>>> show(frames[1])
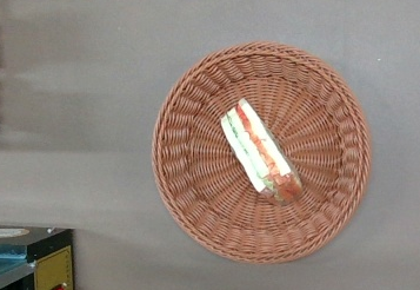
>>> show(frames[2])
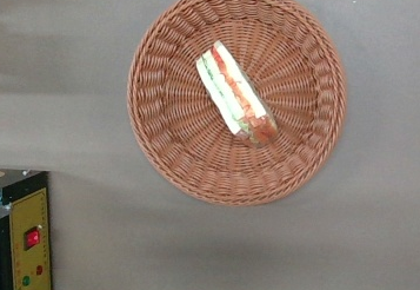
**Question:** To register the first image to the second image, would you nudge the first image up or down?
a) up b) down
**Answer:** a

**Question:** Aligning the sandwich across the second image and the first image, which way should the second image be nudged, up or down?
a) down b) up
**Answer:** a

